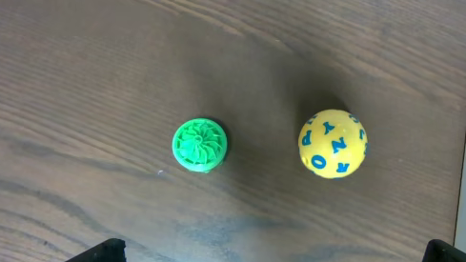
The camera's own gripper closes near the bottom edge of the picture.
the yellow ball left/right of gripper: right
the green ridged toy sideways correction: left 6.5 centimeters
